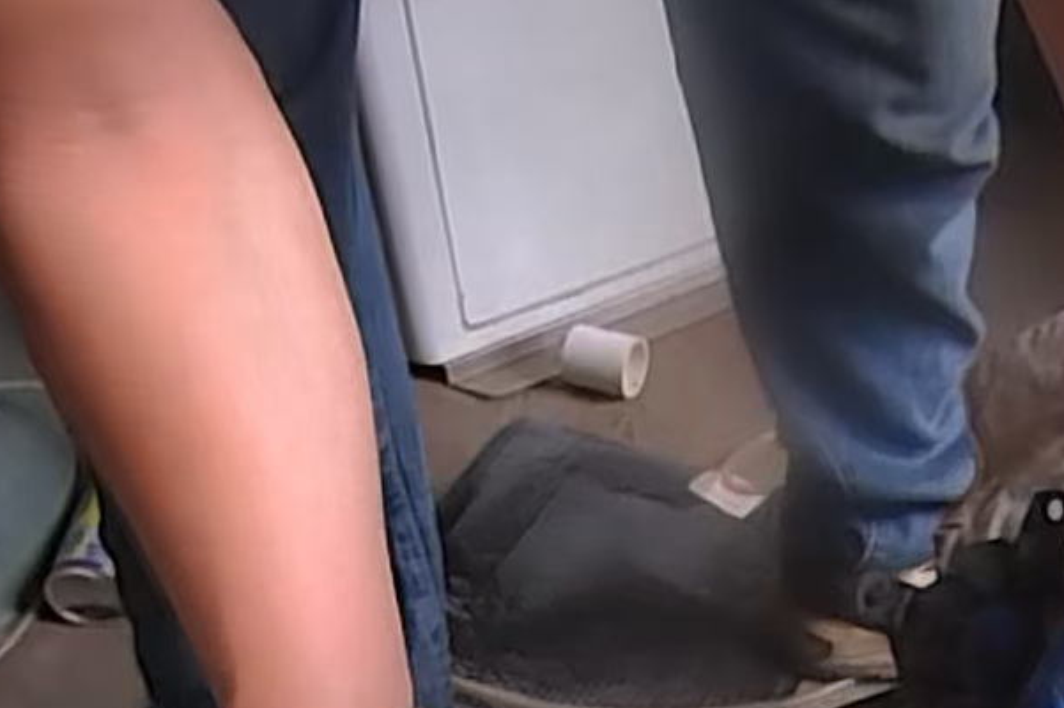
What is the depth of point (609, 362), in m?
1.194
